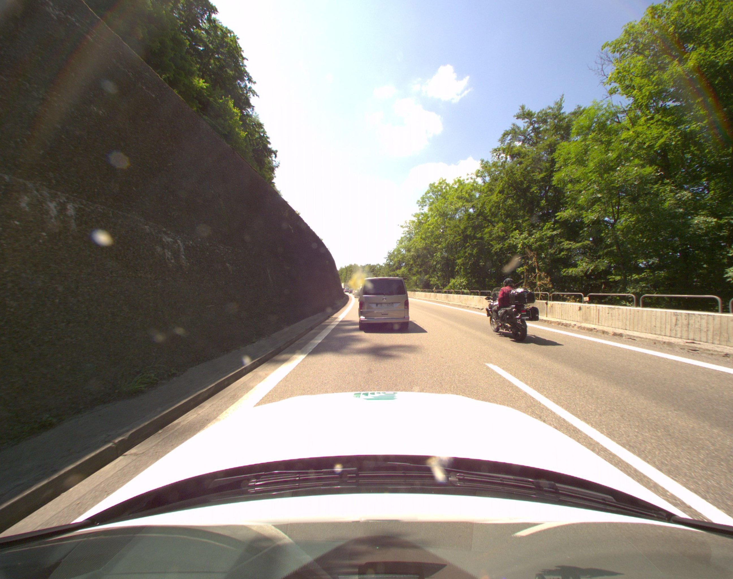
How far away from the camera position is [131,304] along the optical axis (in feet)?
13.5

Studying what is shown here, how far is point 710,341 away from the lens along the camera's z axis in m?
6.40

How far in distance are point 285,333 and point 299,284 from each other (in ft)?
17.1

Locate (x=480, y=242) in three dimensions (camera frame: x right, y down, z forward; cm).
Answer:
(1115, -459, 2815)

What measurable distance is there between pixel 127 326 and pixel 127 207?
2086mm

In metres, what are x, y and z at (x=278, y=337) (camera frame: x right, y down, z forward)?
(-2.84, 1.49, 8.38)

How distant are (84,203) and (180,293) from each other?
1.92 metres

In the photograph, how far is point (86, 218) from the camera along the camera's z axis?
3.80 metres

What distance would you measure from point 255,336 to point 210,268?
85.7 inches

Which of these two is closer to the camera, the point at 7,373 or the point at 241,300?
the point at 7,373

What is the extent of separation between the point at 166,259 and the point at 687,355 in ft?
35.0

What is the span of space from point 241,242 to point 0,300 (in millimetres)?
6060

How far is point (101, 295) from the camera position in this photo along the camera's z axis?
3727 millimetres

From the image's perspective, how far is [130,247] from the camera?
4426mm

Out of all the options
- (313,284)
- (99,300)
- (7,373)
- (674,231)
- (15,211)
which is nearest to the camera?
(7,373)

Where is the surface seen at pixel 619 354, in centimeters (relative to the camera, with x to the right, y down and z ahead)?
(548, 145, 607)

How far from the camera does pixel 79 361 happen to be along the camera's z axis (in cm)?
320

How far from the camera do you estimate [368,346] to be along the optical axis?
24.1ft

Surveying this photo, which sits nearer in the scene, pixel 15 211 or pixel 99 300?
pixel 15 211

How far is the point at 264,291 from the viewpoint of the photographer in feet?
29.6

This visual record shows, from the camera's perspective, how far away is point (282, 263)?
1205 cm

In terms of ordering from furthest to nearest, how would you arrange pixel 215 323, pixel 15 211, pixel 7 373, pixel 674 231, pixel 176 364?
pixel 674 231, pixel 215 323, pixel 176 364, pixel 15 211, pixel 7 373
